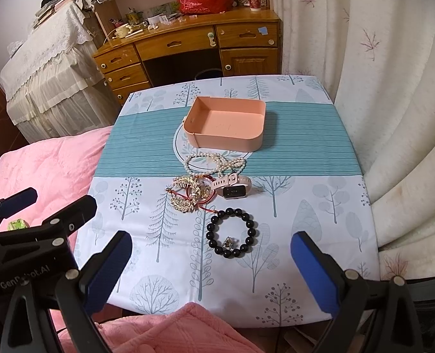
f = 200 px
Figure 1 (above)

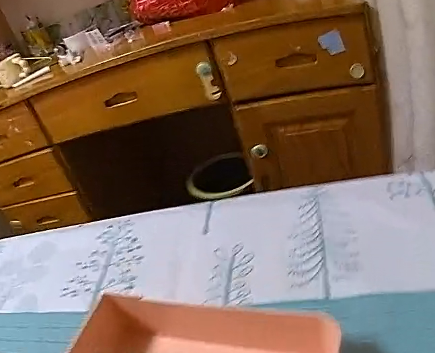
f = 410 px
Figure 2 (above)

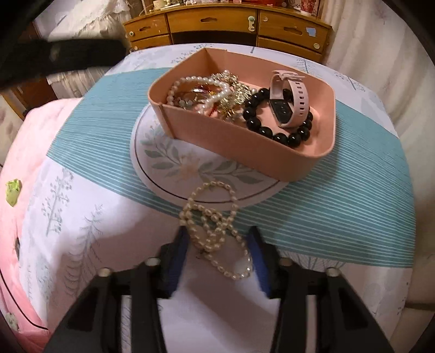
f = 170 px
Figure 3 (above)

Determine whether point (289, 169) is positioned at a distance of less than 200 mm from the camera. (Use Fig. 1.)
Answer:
No.
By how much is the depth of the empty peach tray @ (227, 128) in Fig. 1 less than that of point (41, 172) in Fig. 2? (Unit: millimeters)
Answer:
647 mm.
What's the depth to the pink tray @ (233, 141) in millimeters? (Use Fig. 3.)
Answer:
125 mm.
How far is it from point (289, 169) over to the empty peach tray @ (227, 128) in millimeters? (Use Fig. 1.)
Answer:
176 mm.
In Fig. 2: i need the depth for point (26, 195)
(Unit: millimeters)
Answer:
1156 mm.
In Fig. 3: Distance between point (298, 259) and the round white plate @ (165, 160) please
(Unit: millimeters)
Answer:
151 mm.
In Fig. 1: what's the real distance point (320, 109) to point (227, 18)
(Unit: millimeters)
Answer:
770 mm.
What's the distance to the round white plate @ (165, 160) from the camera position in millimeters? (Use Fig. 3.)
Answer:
157 mm.
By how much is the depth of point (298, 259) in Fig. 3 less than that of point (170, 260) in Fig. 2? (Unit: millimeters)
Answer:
257 mm.
